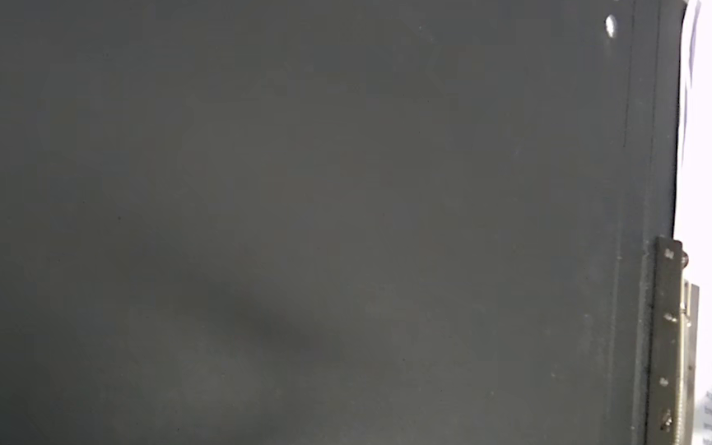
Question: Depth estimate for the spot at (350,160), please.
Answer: Estimated at 13.9 cm.

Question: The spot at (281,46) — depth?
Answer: Roughly 13.2 cm.

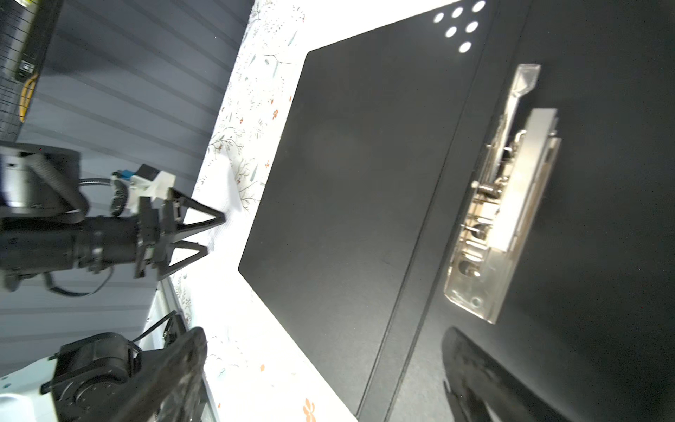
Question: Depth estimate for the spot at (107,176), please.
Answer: Estimated at 51.2 cm.

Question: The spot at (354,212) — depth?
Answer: Roughly 21.7 cm.

